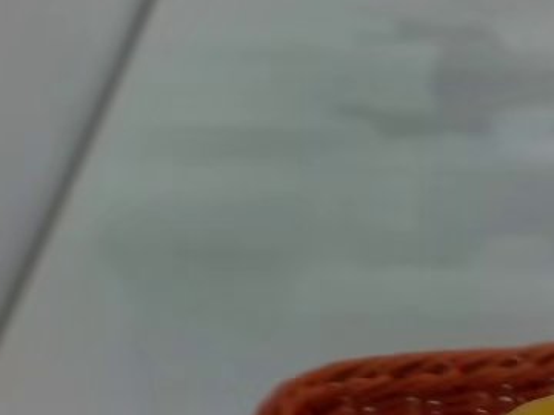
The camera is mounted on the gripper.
Behind the point at <425, 248>, at a greater camera distance, sits the point at <471, 76>, by 12 centimeters.
distance from the point at <180, 409> to the point at <263, 248> is roughly 14 centimeters
Measured point to point, the point at <485, 106> and the point at <471, 76> are 4 centimeters apart.
The scene depth at the point at <263, 248> is 65 centimeters.
Of the point at <485, 106> and the point at <128, 348>, the shallower in depth is the point at <128, 348>.
The distance from the camera to the point at <180, 409> is 56 centimeters.
